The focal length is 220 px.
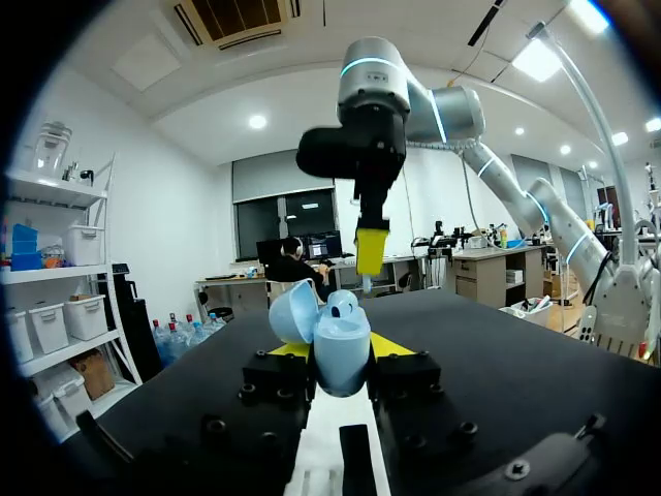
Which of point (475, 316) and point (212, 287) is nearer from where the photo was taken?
point (475, 316)

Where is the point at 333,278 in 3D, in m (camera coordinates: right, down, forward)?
(-0.088, 0.304, 2.522)

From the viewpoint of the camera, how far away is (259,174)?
9.604ft

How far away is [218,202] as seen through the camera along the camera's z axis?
2.868 m

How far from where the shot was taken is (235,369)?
289 mm

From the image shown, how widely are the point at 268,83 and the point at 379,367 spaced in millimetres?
2208

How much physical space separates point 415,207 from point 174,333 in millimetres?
3078

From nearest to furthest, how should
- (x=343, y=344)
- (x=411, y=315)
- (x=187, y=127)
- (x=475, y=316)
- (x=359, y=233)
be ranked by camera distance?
(x=343, y=344) < (x=359, y=233) < (x=475, y=316) < (x=411, y=315) < (x=187, y=127)

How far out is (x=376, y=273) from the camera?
18.9 cm

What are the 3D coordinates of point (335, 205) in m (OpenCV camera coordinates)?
(-0.076, -0.650, 2.952)

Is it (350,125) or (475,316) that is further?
(475,316)

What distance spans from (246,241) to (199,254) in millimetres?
780

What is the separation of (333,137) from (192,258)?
2736 millimetres

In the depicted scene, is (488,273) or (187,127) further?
(187,127)

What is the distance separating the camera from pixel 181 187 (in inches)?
80.79

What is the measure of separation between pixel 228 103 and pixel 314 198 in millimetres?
1759

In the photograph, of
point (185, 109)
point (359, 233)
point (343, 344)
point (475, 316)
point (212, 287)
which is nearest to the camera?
point (343, 344)

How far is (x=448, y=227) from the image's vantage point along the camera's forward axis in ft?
8.961

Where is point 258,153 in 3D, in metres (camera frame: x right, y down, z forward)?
(-1.191, -1.438, 2.775)

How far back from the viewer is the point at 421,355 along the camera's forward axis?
8.3cm

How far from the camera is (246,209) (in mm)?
3039

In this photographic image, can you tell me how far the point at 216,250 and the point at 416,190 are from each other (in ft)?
9.689

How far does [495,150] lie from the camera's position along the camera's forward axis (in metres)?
2.814
